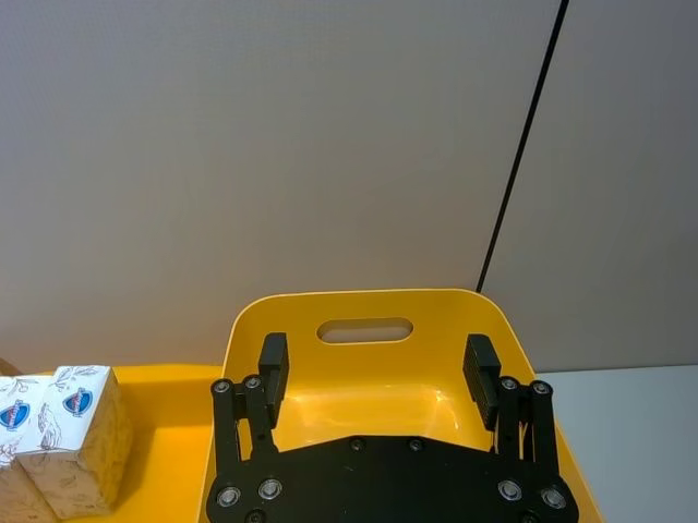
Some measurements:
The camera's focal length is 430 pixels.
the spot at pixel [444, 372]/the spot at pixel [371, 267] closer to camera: spot at pixel [371, 267]
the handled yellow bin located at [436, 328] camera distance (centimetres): 37
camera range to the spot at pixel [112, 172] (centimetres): 26
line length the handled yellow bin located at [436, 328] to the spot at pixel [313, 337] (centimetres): 10
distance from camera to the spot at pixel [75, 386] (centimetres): 28
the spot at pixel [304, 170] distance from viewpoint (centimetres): 26
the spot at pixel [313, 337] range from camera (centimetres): 36
